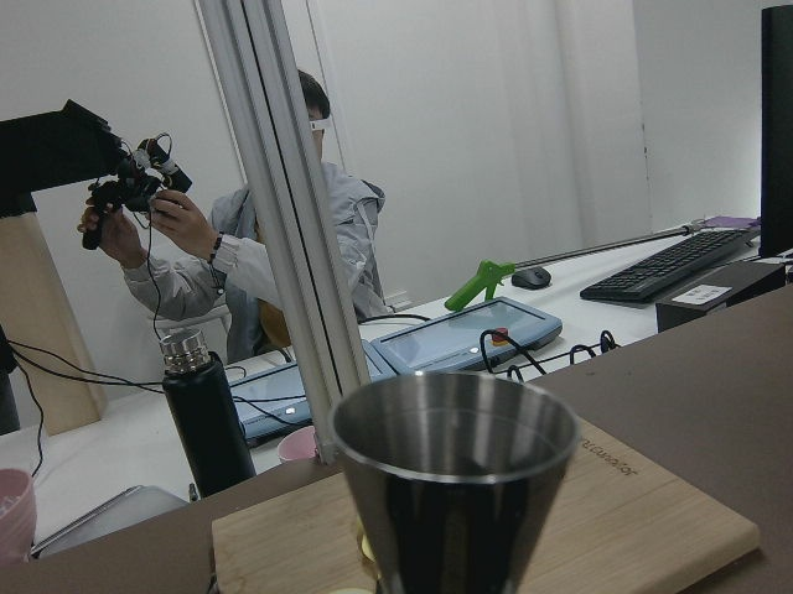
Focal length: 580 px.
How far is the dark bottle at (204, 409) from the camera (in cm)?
64.8
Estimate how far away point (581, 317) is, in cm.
106.1
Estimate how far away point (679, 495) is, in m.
0.398
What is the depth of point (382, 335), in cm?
111.5
